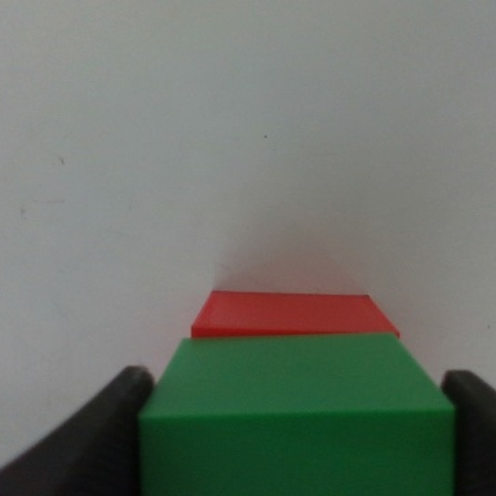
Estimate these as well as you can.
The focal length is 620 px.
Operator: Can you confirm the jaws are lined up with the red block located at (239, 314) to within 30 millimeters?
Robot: yep
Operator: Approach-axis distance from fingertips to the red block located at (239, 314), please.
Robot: ~55 millimeters
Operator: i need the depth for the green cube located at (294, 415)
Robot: ~104 millimeters
